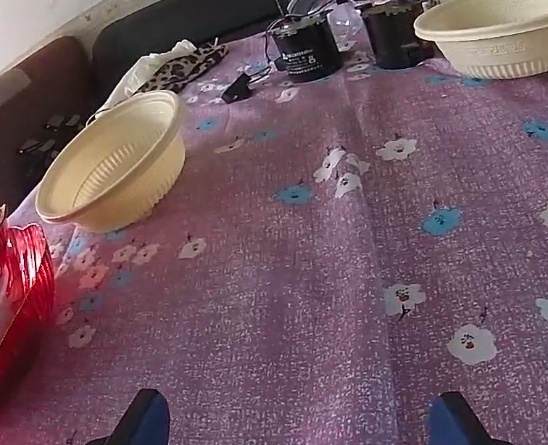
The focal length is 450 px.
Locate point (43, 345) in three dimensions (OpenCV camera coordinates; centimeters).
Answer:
(-15.1, 7.5, 25.4)

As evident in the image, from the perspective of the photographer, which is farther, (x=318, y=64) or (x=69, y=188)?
(x=318, y=64)

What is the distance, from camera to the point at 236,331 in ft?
0.654

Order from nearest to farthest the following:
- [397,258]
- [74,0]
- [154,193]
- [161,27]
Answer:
1. [397,258]
2. [154,193]
3. [161,27]
4. [74,0]

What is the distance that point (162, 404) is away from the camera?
0.356 feet

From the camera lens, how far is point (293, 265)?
0.723 feet

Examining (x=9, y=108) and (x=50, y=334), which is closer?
(x=50, y=334)

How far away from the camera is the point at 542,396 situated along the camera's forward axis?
119 millimetres

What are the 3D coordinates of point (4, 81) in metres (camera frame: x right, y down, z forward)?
(-0.980, -0.542, 1.358)

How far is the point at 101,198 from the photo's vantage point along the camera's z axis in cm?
28.4

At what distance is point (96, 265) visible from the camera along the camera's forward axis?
0.303 metres

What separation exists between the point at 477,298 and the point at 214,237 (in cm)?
15.8

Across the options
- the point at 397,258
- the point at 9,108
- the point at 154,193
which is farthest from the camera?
the point at 9,108

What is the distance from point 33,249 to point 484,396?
0.827ft

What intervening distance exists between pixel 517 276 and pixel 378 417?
0.270ft

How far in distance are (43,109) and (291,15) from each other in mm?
1389

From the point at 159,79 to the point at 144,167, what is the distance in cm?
35.8

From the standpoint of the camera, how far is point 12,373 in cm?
24.3

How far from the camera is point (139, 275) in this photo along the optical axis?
0.270 meters

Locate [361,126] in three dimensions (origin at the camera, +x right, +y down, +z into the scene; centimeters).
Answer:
(5.9, -6.7, 29.8)

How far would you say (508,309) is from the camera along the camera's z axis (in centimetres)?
15.2

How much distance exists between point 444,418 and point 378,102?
0.263 meters

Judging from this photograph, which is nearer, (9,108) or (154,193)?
(154,193)
